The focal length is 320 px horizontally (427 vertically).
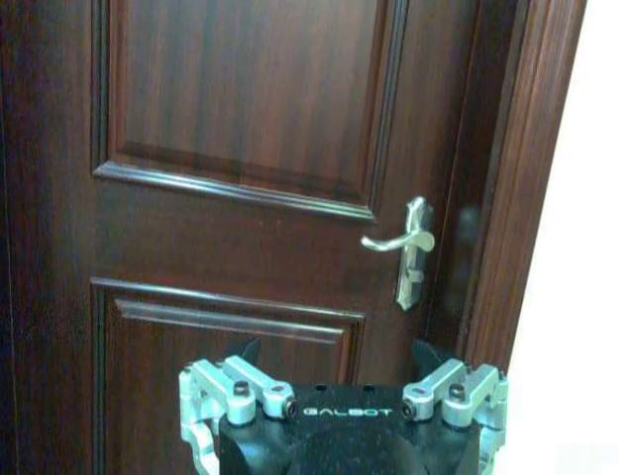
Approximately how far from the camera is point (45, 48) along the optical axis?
43.9 centimetres

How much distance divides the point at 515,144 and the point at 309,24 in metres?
0.313

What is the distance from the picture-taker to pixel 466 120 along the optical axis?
1.606 feet

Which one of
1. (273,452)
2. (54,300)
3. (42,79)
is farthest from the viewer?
(54,300)

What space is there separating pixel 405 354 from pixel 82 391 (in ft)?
1.790

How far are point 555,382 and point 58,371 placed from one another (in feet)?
2.599

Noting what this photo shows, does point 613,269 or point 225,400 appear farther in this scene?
point 613,269

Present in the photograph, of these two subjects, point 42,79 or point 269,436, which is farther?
point 42,79

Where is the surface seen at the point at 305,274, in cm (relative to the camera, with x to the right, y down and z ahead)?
(-2.6, 4.2, 52.6)

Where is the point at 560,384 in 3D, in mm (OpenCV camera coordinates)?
(375, 170, 499)

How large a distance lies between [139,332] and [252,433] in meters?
0.487

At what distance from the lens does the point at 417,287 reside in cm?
53.2

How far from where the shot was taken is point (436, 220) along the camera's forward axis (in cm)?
52.7

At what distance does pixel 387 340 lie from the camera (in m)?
0.559

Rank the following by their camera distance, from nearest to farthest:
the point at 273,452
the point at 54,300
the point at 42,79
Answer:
the point at 273,452 → the point at 42,79 → the point at 54,300

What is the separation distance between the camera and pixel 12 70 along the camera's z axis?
43.7cm

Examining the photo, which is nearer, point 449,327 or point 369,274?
point 449,327

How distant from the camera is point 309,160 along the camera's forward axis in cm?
50.1

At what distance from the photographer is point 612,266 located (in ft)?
1.562

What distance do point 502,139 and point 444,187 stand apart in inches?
4.44

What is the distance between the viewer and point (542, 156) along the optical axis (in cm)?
41.2

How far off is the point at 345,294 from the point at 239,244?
0.184m

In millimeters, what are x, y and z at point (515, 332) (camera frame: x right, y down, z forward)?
(269, 96, 440)
